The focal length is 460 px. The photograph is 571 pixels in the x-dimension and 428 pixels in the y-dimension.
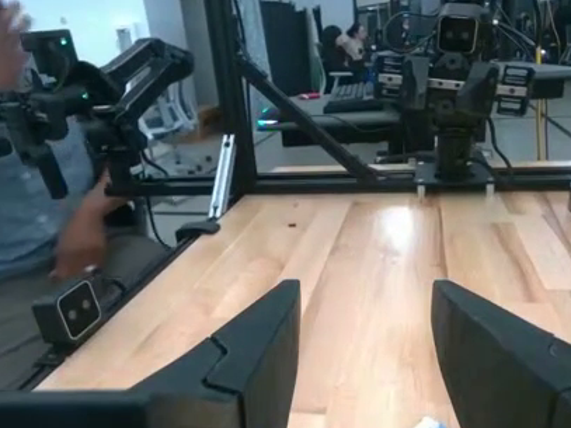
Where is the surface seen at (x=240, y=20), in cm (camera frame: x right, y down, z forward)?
(-6.9, -30.8, 73.4)

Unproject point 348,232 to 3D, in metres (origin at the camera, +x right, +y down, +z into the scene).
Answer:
(0.087, 0.025, 0.617)

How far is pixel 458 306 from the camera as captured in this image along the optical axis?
0.286ft

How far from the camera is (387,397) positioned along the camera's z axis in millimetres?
322

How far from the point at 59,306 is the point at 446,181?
0.561 meters

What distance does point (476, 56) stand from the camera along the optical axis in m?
0.520

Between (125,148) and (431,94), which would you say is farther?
(125,148)

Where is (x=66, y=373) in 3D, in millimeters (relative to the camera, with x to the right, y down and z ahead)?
(-185, 136, 402)

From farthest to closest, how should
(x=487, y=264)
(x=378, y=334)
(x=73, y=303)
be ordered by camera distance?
1. (x=487, y=264)
2. (x=73, y=303)
3. (x=378, y=334)

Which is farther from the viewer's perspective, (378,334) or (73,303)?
(73,303)

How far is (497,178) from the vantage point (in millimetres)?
696

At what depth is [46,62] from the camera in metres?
0.586

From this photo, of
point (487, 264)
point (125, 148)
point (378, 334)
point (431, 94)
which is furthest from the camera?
point (125, 148)

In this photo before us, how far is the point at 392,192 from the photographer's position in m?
0.754

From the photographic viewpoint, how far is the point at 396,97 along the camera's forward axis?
555 mm

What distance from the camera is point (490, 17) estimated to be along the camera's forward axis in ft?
1.692

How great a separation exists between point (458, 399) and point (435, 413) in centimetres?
24.6

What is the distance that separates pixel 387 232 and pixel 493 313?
0.530 metres

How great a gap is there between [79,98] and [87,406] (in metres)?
0.645

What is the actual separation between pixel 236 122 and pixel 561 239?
524mm

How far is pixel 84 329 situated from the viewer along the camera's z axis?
43.9 centimetres

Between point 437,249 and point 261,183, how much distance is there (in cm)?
38.3

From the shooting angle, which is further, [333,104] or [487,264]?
[333,104]
